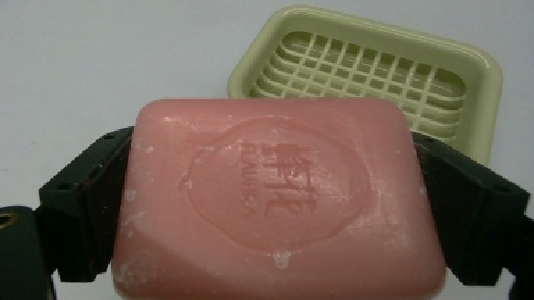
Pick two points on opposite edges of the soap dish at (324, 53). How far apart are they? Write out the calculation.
Actual size ≈ 12.1 cm
Opposite edges: (251, 44), (497, 109)
Apparent size = √((497 − 251)² + (109 − 44)²) = 254 px
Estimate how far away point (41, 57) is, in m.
0.23
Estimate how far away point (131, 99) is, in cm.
20.3
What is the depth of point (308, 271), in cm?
6.0
